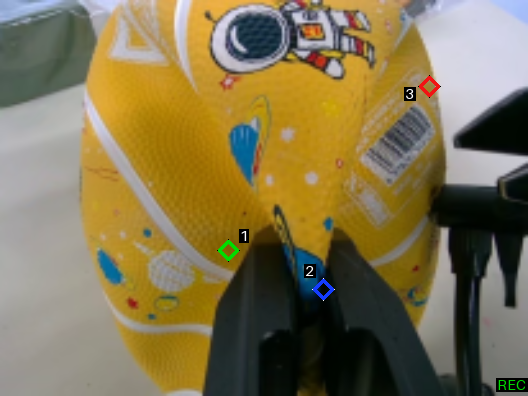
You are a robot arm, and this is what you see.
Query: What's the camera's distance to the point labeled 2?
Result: Approximately 6.6 cm
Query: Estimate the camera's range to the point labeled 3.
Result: Approximately 12.3 cm
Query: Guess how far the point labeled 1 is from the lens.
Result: Approximately 10.1 cm
